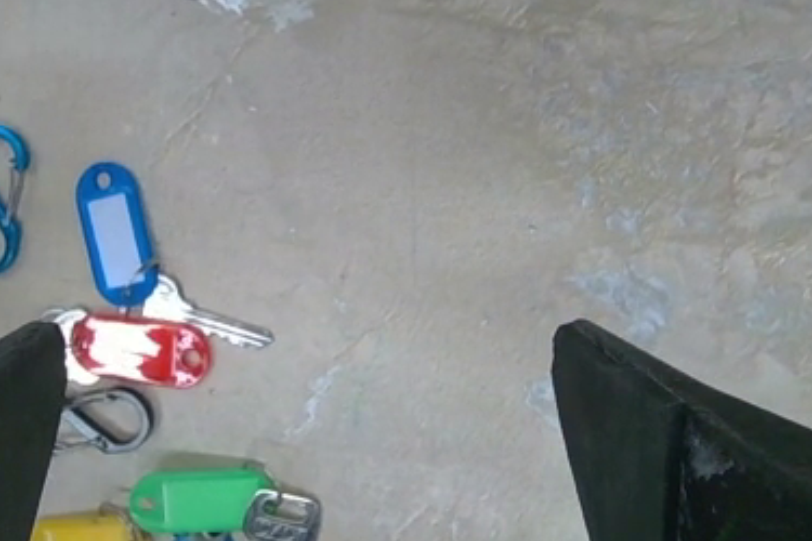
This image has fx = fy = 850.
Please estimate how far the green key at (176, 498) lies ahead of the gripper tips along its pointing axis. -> 3.1 cm
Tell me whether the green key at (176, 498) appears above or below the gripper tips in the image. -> below
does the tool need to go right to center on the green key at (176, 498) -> no
